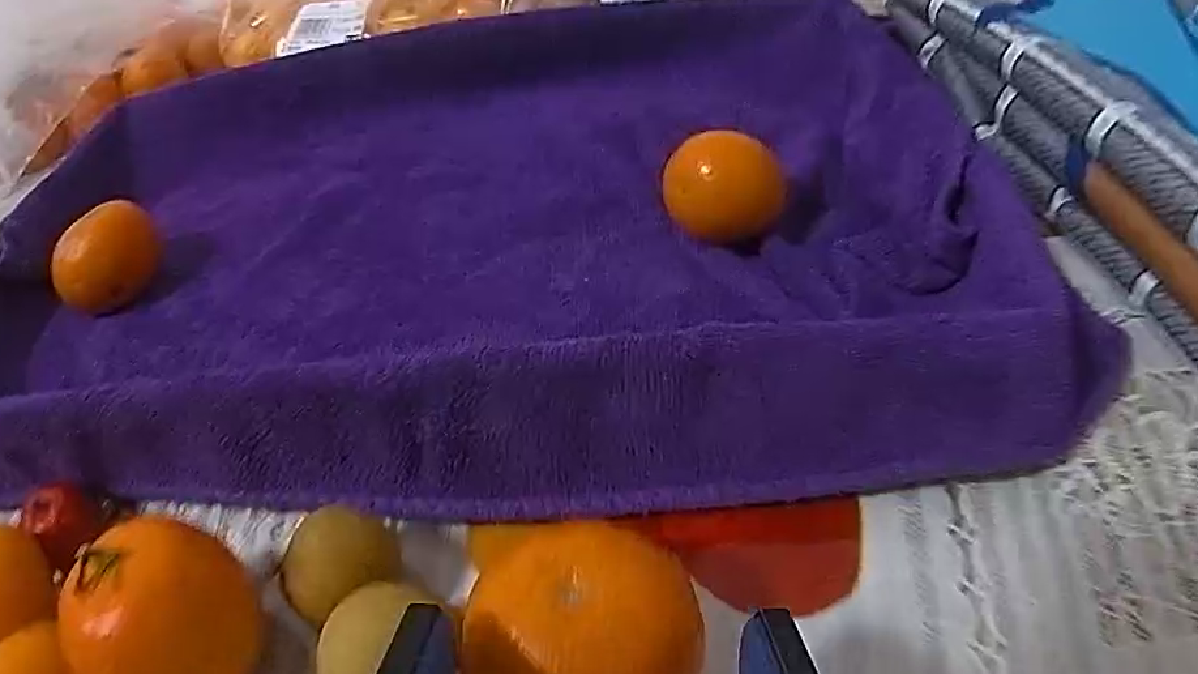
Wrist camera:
how wide would u say the small orange near (722, 186) is
Options: 0.8cm | 0.4cm | 3.4cm | 1.7cm
3.4cm

How far from the camera would you say the small orange near (722, 186) is?
Options: 20.3cm | 42.5cm
20.3cm

